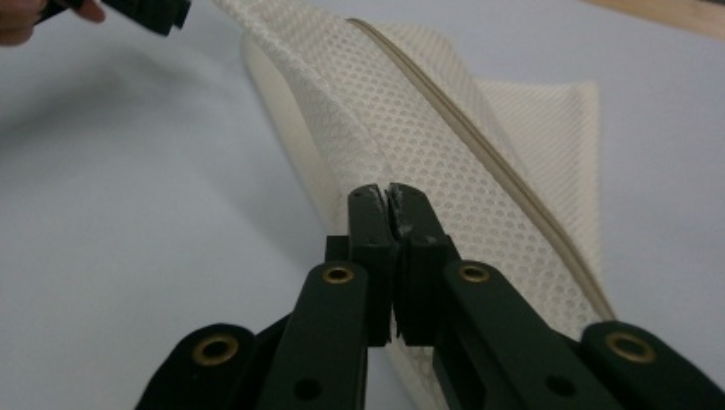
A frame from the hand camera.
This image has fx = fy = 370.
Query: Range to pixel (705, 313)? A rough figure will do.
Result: 0.17 meters
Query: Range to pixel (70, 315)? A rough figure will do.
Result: 0.22 meters
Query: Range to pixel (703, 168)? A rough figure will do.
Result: 0.21 meters
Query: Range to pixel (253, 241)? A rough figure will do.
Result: 0.23 meters
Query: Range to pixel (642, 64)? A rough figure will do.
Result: 0.26 meters
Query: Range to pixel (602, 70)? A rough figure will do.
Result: 0.26 meters
